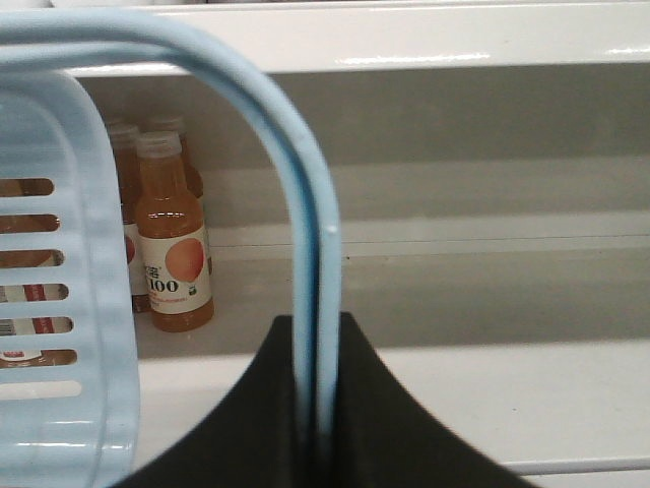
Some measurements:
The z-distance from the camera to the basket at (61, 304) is 8.8 in.
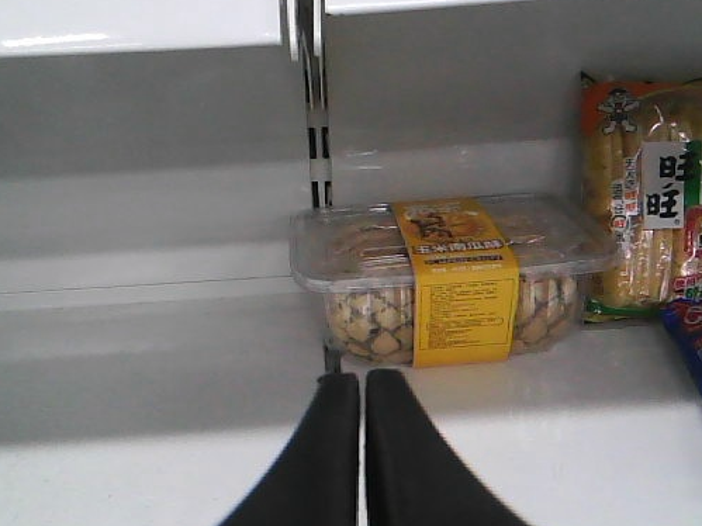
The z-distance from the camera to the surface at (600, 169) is 22.2 in.
